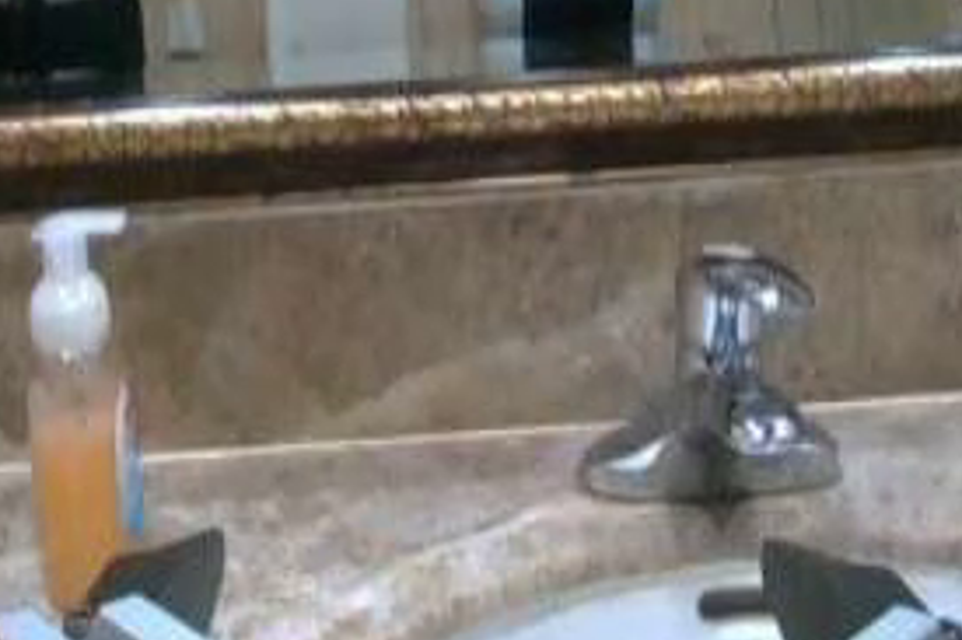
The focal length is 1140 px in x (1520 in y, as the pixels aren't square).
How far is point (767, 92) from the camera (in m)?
0.694
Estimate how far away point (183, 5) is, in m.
2.578
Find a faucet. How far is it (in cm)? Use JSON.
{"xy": [722, 438], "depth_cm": 66.1}
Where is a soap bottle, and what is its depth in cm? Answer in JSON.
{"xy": [78, 396], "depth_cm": 56.8}
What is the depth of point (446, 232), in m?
0.714
